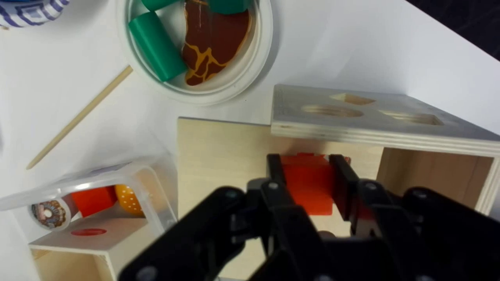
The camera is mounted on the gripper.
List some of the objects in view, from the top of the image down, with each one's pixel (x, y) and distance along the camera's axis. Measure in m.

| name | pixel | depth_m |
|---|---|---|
| brown toy steak | [213, 40] | 0.277 |
| white bowl | [249, 61] | 0.283 |
| wooden stick | [122, 76] | 0.312 |
| wooden shape sorter box | [401, 142] | 0.160 |
| orange toy | [309, 178] | 0.158 |
| clear plastic container | [152, 180] | 0.266 |
| orange toy | [127, 199] | 0.333 |
| orange toy | [90, 202] | 0.320 |
| small wooden box | [92, 249] | 0.266 |

